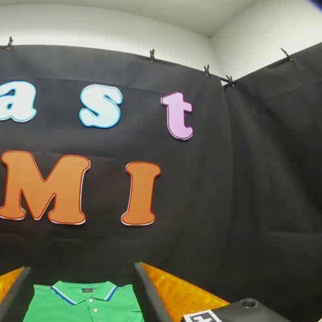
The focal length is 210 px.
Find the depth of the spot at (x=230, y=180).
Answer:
1.37 meters.
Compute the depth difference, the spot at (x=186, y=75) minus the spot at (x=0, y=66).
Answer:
0.57 meters.
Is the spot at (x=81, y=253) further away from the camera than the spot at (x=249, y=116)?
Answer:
Nope.
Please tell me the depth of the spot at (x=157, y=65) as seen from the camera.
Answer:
1.30 meters.
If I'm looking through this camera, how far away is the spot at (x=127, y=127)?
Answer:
1.09 meters.
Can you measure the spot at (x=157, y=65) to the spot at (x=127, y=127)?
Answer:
0.59 meters.
